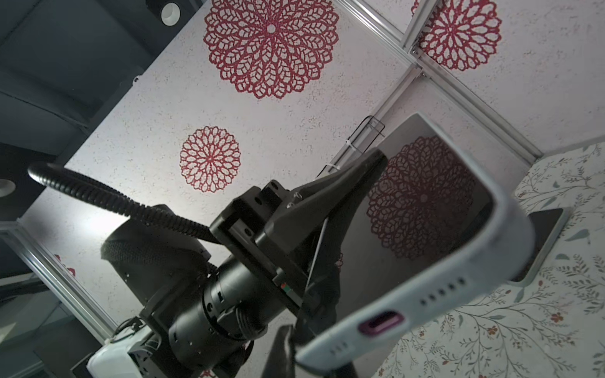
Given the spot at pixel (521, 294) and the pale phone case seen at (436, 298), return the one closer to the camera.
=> The pale phone case seen at (436, 298) sits closer.
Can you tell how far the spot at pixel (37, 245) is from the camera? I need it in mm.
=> Around 721 mm.
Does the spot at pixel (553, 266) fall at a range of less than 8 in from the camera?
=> Nope.
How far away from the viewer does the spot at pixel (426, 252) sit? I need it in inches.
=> That's 2.4 in.
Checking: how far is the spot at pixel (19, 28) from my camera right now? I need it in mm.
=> About 2113 mm.
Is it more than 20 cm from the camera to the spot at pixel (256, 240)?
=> Nope.
